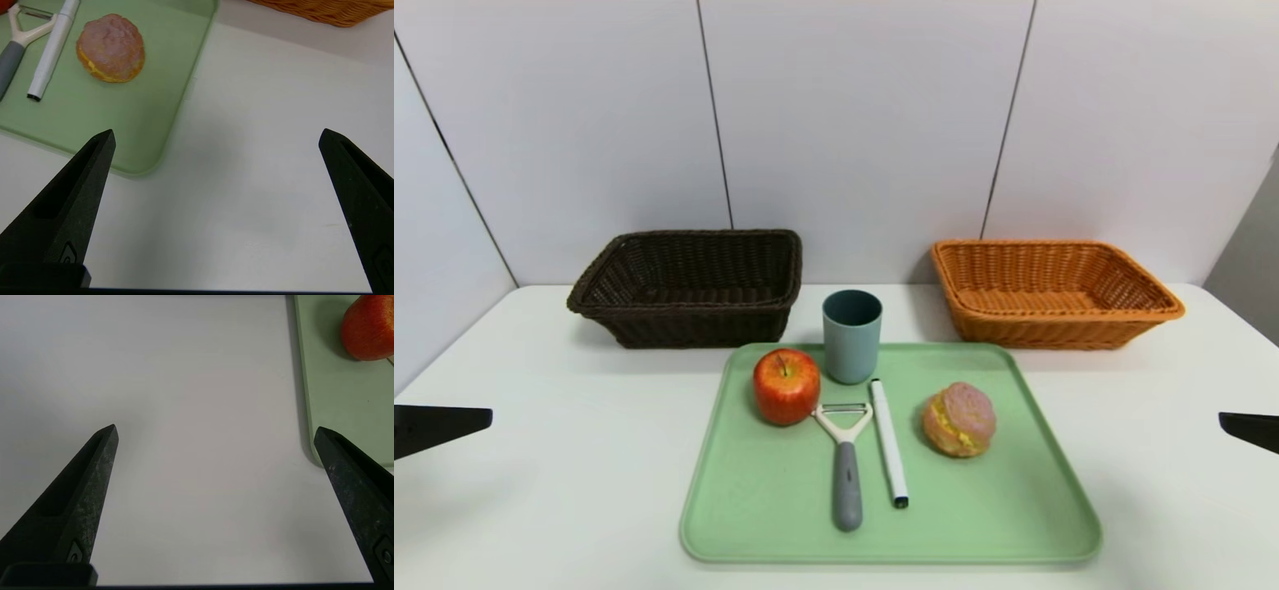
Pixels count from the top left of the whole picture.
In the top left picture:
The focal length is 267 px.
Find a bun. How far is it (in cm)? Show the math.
Position in the image: (112, 48)
Endpoints: (82, 64), (141, 35)
Span in the image = √((141 - 82)² + (64 - 35)²) = 66 px
Actual span ≈ 7.4 cm
Distance from the camera = focal length · actual span / span in the image = 267 · 7.4 / 66 = 29.9 cm
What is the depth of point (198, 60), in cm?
33.5
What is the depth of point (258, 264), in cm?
28.1
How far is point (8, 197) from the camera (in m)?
0.30
